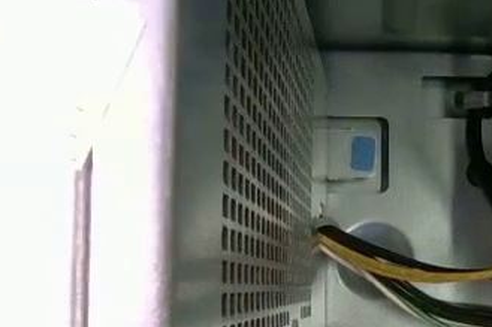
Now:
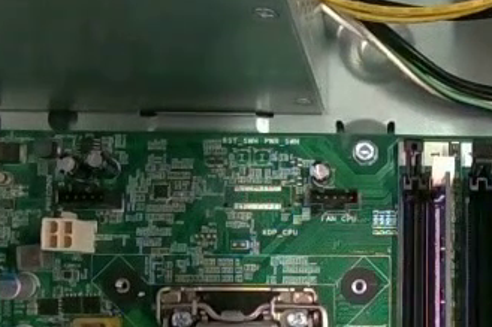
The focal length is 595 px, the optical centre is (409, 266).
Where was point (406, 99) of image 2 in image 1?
[404, 316]
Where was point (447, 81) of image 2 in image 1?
[446, 312]
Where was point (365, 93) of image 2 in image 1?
[363, 308]
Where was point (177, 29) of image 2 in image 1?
out of view
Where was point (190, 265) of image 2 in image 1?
out of view
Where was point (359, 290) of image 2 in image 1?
out of view
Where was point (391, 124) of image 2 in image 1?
out of view
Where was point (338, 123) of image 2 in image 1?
out of view
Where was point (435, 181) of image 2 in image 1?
out of view
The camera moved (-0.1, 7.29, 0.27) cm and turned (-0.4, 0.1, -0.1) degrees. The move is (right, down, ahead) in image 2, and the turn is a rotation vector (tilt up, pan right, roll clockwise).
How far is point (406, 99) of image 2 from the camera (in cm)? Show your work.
In image 1: (404, 316)
Lens distortion: small
With the camera's turn undone = (404, 316) rotated by (0.4, -0.1, 0.1) degrees = (403, 312)
Parallax in y = 312 − 99 = 213 px
Pixels from centre = 312 − 266 = 46 px
Depth = (focal length × move down − pixels from centre × move ahead) ÷ parallax = (595 × 7.29 − 46 × 0.27) ÷ 213 = (4337.55 − 12.42) ÷ 213 = 4325.13 ÷ 213 = 20.3 cm
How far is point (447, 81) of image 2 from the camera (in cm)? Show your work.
In image 1: (446, 312)
Lens distortion: small
With the camera's turn undone = (446, 312) rotated by (0.4, -0.1, 0.1) degrees = (445, 308)
Parallax in y = 308 − 81 = 227 px
Pixels from centre = 308 − 266 = 42 px
Depth = (focal length × move down − pixels from centre × move ahead) ÷ parallax = (595 × 7.29 − 42 × 0.27) ÷ 227 = (4337.55 − 11.34) ÷ 227 = 4326.21 ÷ 227 = 19.1 cm
